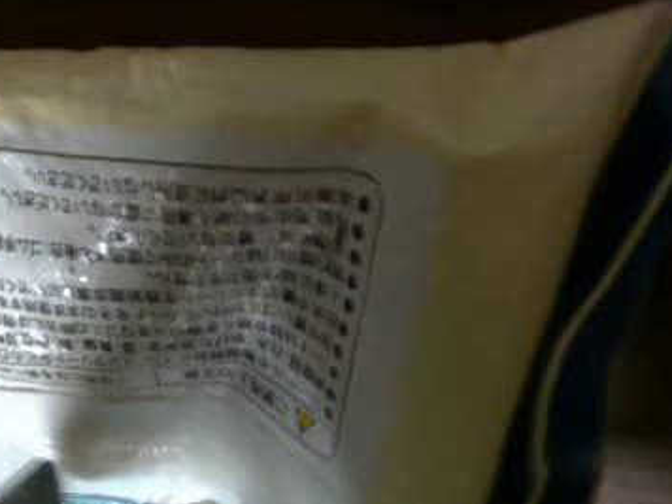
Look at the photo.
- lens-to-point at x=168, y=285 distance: 8.6 cm
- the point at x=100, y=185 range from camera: 8.2 cm
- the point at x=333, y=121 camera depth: 8.0 cm
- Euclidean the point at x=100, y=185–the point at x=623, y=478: 9.0 cm
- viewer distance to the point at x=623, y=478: 9.9 cm
